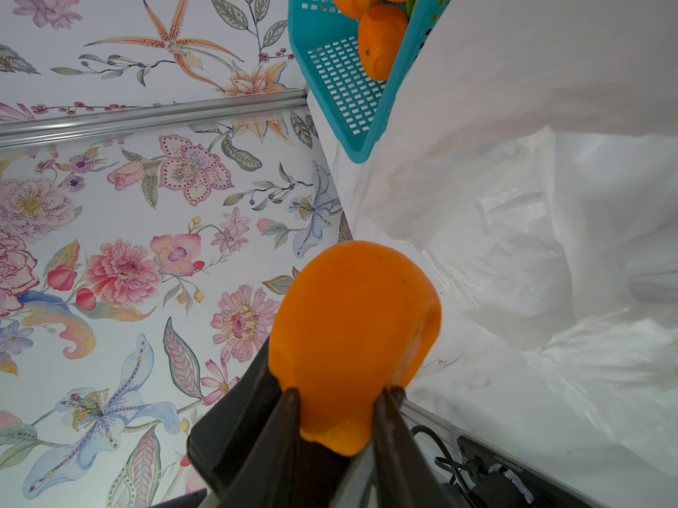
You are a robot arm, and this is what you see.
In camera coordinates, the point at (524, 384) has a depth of 35 centimetres.
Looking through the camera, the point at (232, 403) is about 13 centimetres away.
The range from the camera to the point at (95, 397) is 52 centimetres.
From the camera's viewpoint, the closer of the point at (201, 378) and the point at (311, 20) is the point at (311, 20).
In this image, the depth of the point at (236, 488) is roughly 6 centimetres.
